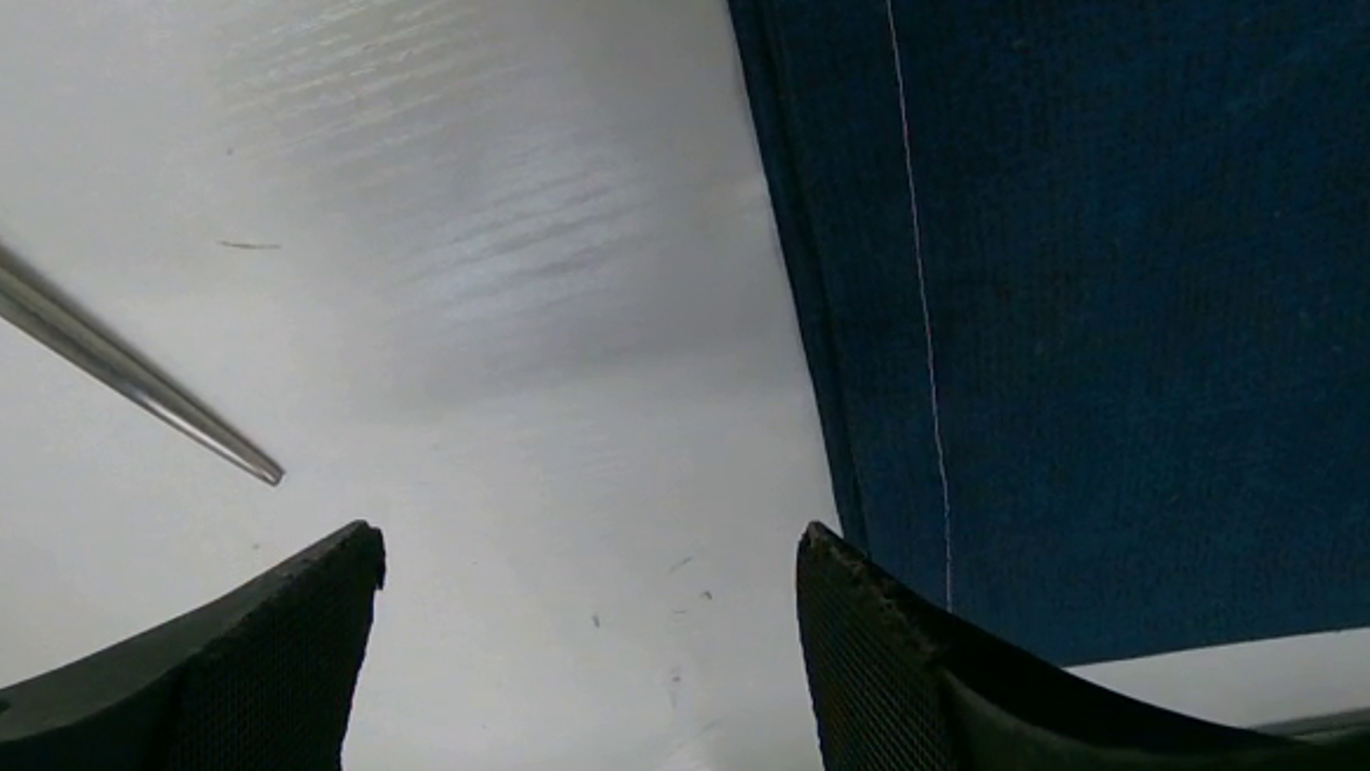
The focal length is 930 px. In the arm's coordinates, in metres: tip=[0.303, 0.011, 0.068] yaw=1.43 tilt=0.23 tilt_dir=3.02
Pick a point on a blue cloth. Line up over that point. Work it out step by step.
Blue cloth: pixel (1138, 36)
Where the gripper would land: (592, 346)
Error right in the picture ≈ 0.091 m
Error up in the picture ≈ 0.065 m
Picture right, in the arm's axes = (cos(yaw), sin(yaw)) = (cos(1.43), sin(1.43)) = (0.140, 0.990)
Picture up, in the arm's axes = (-sin(yaw), cos(yaw)) = (-0.990, 0.140)
Move = error right · picture right + error up · picture up = 0.091 · (0.140, 0.990) + 0.065 · (-0.990, 0.140) = (-0.052, 0.099) m
Target = tip + move = (0.303, 0.011) + (-0.052, 0.099) = (0.251, 0.110) m
Length of the move = √((-0.052)² + 0.099²) = 0.112 m
Lined up before the move (within 0.02 m)? 0.112 ≥ 0.02, so no
